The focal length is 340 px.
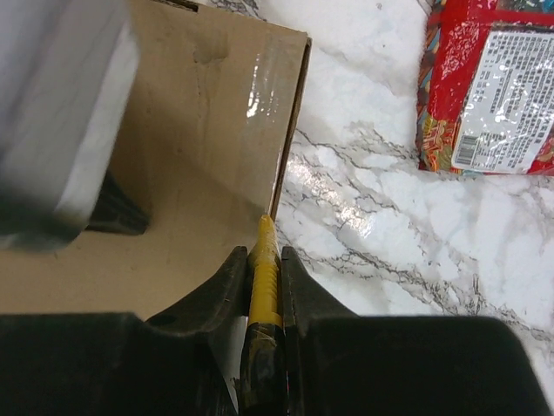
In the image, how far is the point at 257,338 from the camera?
0.276ft

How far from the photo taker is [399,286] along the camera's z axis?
0.303 metres

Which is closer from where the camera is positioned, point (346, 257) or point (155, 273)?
point (155, 273)

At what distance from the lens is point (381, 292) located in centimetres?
30.2

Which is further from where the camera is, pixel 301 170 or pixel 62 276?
pixel 301 170

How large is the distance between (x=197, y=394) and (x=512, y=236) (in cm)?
33.9

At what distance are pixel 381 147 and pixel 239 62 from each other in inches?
5.53

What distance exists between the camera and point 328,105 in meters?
0.263

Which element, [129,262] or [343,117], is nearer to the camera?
[129,262]

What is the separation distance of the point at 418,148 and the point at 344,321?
0.272m

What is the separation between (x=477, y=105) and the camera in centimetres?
25.6

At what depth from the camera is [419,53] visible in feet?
0.865

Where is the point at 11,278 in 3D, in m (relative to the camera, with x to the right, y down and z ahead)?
(-0.155, 0.041, 0.199)

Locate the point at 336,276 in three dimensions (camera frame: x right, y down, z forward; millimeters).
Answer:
(51, 58, 293)

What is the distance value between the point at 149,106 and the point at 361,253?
0.200 meters

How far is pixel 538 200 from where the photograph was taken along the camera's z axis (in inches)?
12.00

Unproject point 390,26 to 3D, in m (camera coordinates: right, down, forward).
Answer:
(0.086, -0.137, 0.257)

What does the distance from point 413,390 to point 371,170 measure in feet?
0.854

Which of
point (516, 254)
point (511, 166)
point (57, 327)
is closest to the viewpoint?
point (57, 327)

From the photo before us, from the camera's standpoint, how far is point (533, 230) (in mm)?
311

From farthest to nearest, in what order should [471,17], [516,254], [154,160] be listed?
1. [516,254]
2. [471,17]
3. [154,160]

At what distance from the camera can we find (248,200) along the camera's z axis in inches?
7.96

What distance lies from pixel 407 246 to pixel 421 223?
2.3cm
